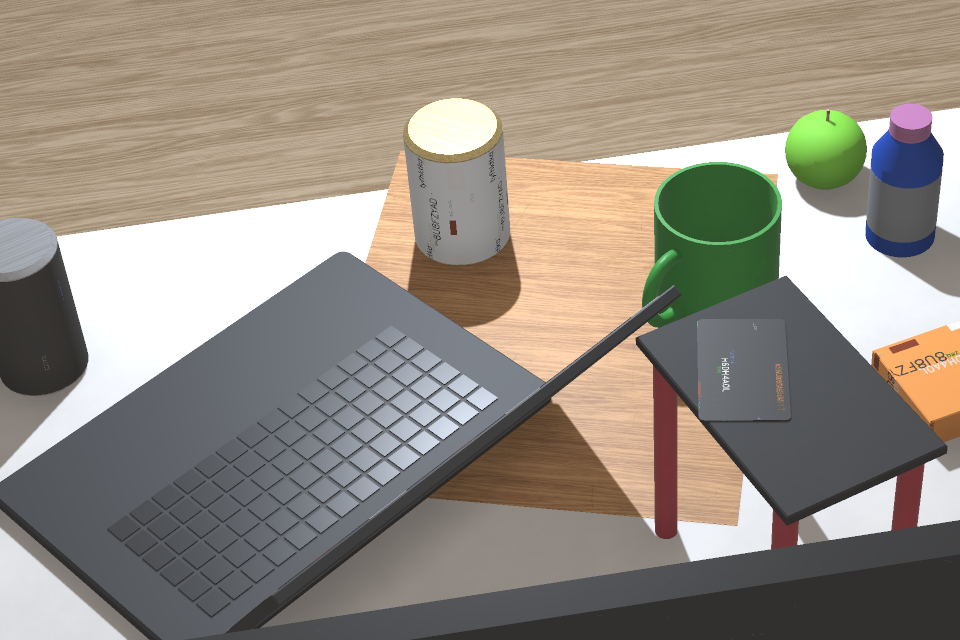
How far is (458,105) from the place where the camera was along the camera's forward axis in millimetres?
1582

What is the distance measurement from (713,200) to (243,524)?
42.4cm

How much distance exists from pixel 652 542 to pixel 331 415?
249 mm

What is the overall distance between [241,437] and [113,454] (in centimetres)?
9.0

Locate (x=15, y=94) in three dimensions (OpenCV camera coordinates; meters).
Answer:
(-0.686, -0.333, 3.130)

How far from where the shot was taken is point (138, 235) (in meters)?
1.67

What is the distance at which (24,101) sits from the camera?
3116 millimetres

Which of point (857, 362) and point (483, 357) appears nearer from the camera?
point (857, 362)

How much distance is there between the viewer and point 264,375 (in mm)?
1528

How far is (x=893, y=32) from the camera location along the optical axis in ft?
10.17

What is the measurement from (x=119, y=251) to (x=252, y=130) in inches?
54.85

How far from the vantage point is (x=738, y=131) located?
295.8 centimetres

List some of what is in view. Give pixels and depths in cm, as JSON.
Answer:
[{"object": "mug", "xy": [713, 217], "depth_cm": 157.3}, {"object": "can", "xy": [457, 181], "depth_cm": 155.4}]

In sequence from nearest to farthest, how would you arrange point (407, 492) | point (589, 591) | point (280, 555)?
point (589, 591), point (407, 492), point (280, 555)

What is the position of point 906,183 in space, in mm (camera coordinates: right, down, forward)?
(311, -99, 1543)

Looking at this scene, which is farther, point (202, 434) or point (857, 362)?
point (202, 434)

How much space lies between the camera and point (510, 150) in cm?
296.1

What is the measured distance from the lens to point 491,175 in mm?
1565
